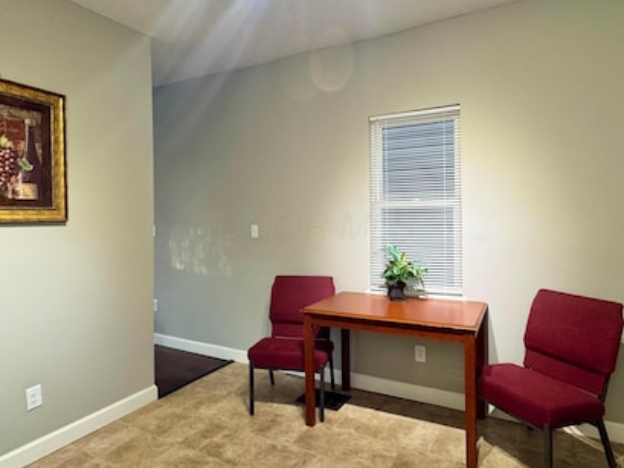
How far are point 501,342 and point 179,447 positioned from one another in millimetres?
2074

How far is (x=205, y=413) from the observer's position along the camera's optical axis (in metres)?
2.83

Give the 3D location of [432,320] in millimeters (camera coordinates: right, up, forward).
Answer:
(675, -483, 2341)

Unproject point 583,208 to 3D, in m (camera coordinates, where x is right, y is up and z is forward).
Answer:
(1.60, 0.16, 2.45)

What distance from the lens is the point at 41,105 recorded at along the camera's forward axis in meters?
2.37

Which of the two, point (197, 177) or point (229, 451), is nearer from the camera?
point (229, 451)

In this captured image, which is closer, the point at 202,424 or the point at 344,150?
the point at 202,424

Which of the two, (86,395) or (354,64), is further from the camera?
(354,64)

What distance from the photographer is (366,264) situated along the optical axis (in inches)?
125

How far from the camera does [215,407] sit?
292 cm

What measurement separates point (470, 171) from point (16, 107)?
2.71m

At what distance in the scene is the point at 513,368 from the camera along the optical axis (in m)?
2.39

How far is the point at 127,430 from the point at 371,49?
3.08 metres

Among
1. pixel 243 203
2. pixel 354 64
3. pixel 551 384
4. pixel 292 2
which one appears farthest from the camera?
pixel 243 203

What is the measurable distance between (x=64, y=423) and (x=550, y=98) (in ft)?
11.5

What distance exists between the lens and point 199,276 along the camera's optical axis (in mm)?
4005

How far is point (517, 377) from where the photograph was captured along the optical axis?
225 centimetres

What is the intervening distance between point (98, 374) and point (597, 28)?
12.1ft

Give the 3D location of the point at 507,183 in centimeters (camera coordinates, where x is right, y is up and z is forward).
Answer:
(125, 32, 266)

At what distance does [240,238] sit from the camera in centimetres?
376

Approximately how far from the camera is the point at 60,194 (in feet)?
8.11

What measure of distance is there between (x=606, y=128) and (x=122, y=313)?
127 inches

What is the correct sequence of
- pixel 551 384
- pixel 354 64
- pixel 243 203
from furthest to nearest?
pixel 243 203 > pixel 354 64 > pixel 551 384
